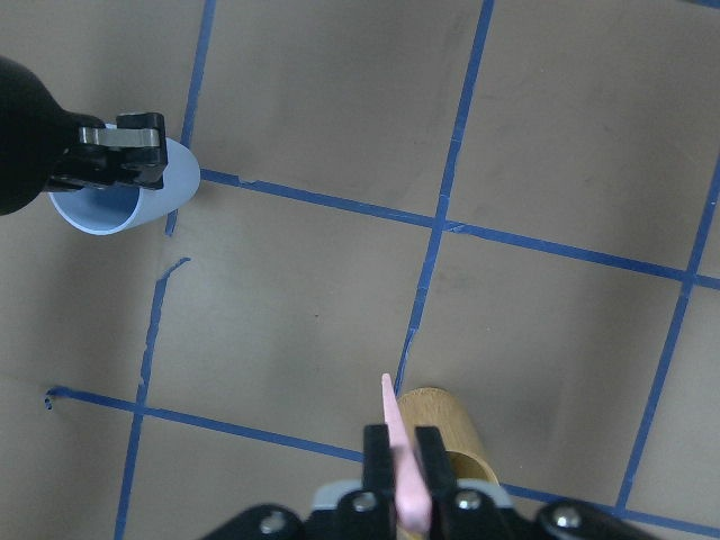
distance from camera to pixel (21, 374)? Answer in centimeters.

Somewhere near 51.3 cm.

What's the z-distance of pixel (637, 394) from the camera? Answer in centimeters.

It's about 48.9 cm away.

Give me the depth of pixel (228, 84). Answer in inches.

That's 18.5 in.

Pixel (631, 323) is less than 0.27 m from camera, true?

No

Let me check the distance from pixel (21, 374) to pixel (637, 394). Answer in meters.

I'd say 0.594 m.

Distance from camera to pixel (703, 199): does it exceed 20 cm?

Yes

